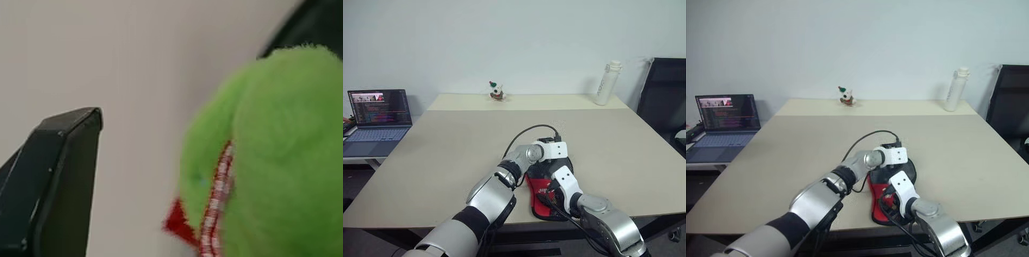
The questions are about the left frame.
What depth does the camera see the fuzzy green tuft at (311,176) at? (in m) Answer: I'd estimate 0.072 m.
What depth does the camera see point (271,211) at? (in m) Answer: I'd estimate 0.074 m.
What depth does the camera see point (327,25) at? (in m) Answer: I'd estimate 0.133 m.
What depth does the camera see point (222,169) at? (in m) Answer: I'd estimate 0.100 m.
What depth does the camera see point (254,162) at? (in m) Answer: I'd estimate 0.077 m.
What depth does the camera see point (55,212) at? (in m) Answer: I'd estimate 0.070 m.
